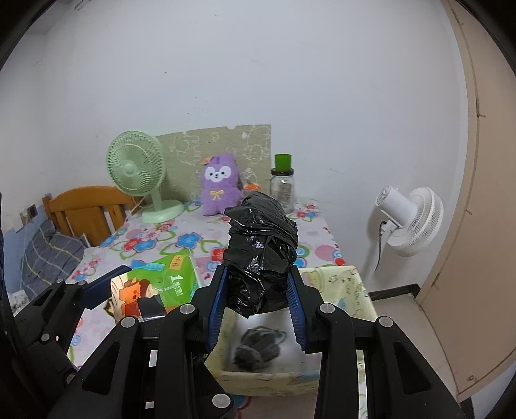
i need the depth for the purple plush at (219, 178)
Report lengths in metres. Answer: 0.632 m
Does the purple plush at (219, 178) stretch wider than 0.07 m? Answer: yes
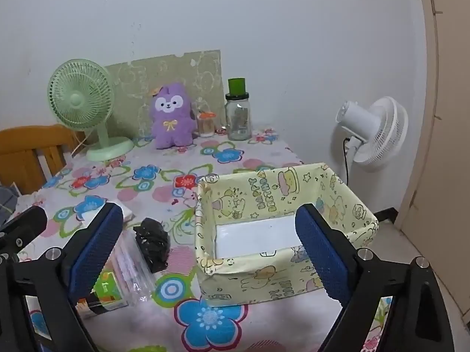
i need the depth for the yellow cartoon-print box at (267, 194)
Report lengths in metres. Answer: 0.326 m
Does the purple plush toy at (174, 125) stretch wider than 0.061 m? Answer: yes
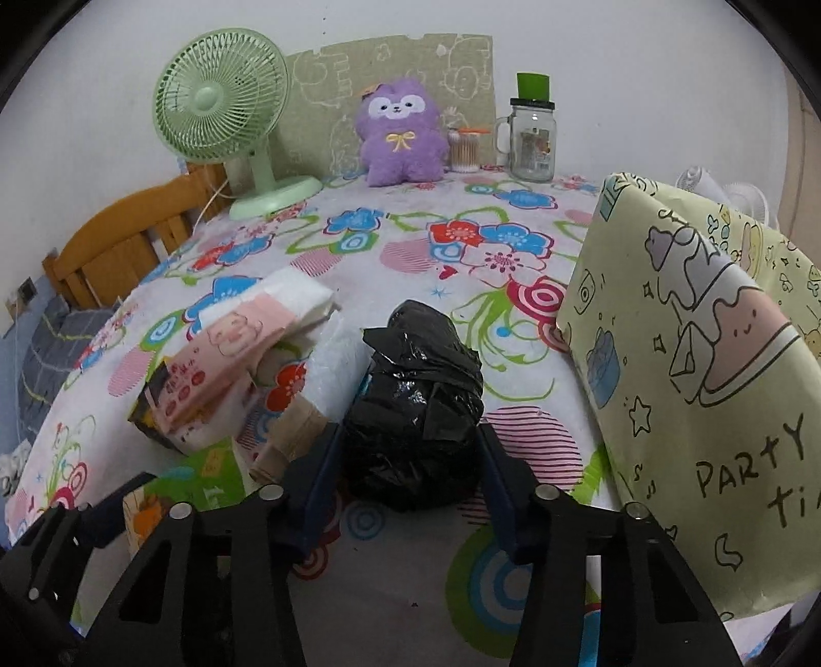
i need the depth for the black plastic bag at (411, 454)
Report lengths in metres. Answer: 0.101 m
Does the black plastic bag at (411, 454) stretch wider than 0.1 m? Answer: no
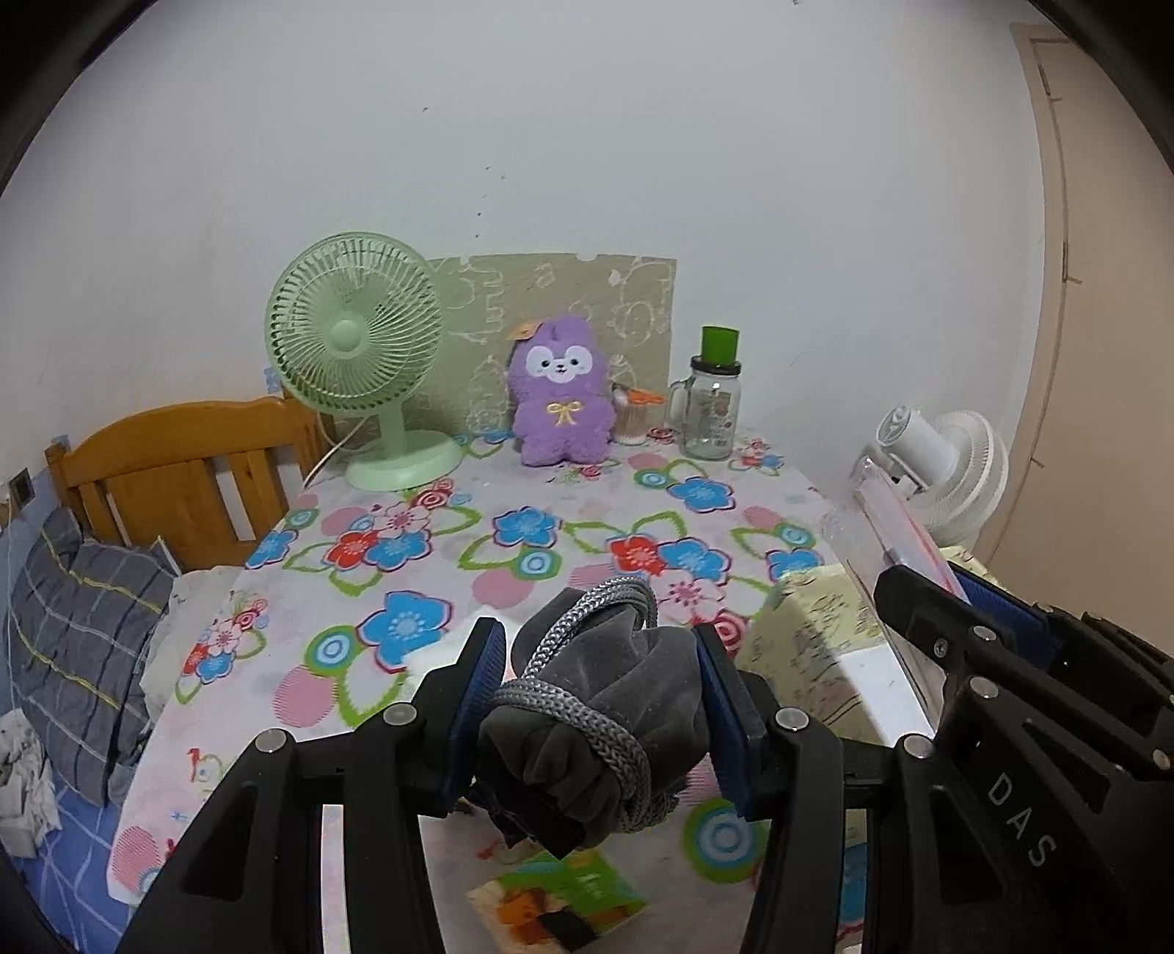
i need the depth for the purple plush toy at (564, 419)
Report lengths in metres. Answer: 0.579 m
